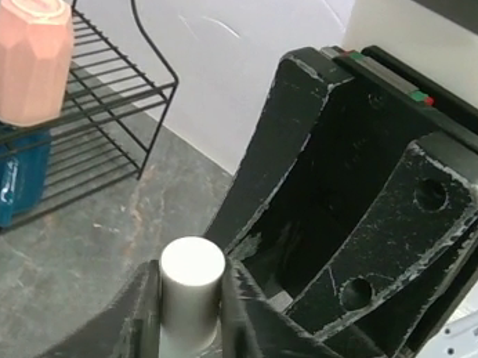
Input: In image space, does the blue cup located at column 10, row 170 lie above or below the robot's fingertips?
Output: above
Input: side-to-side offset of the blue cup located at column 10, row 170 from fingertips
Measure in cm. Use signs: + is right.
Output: -18.8
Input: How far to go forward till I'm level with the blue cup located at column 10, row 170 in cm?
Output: 29.9
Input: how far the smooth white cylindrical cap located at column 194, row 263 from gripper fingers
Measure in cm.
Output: 1.9
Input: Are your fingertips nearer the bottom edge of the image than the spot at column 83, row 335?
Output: no
